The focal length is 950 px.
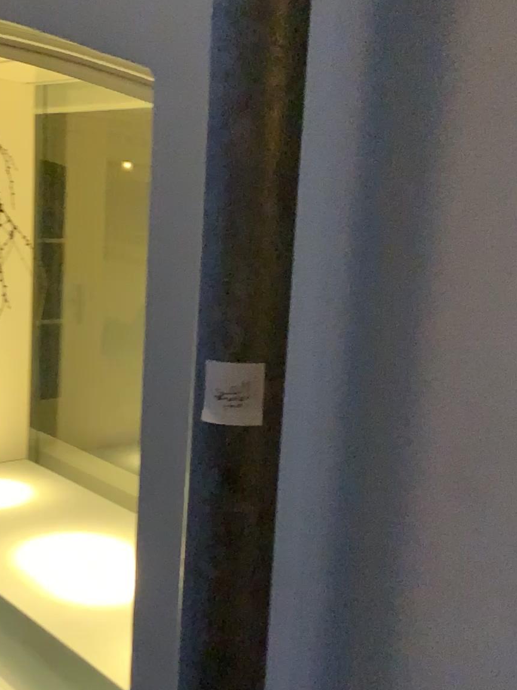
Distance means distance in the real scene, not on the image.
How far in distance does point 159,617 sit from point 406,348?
48 cm

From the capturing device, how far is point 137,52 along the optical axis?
108 cm

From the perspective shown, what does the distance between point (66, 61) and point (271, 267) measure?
2.57ft

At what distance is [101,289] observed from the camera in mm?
2544

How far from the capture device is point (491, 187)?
725 mm

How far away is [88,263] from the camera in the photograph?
263 centimetres

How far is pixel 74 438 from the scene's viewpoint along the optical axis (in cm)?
261

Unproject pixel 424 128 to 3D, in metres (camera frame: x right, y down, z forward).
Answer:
(0.13, -0.18, 0.77)

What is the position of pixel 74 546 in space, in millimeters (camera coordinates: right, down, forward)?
(-401, 438, 2079)

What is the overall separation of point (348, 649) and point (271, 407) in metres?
0.25

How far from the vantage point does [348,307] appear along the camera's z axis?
0.83m

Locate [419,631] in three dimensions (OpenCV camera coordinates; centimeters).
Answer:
(13, 24, 80)

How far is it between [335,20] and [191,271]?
0.98 feet

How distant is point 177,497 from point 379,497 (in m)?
0.30

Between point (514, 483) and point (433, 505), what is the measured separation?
83mm

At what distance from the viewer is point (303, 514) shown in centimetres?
90

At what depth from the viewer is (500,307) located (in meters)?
0.72

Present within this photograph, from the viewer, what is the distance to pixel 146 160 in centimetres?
104
